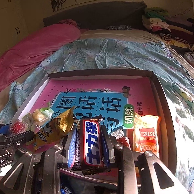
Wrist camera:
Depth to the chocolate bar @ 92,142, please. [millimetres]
Estimated at 91 mm.
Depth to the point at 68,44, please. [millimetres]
Estimated at 545 mm.
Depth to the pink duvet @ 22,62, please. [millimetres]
Estimated at 453 mm.
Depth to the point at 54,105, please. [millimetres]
Estimated at 216 mm.
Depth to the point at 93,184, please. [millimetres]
Estimated at 94 mm.
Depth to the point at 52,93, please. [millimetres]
Estimated at 247 mm.
